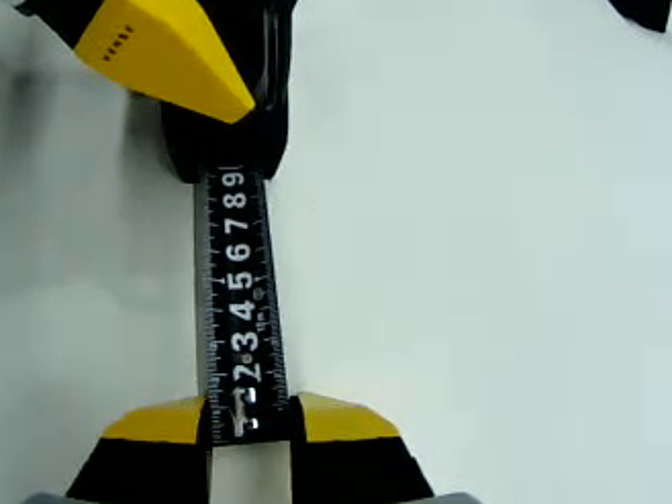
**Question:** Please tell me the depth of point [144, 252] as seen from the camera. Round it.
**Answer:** 14 cm

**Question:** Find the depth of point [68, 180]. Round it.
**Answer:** 15 cm

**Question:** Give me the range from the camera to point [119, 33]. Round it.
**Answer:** 9 cm

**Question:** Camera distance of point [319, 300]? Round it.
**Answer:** 15 cm

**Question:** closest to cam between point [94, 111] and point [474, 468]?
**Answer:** point [474, 468]

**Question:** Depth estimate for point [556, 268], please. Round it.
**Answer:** 17 cm

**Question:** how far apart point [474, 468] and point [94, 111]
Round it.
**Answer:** 21 cm

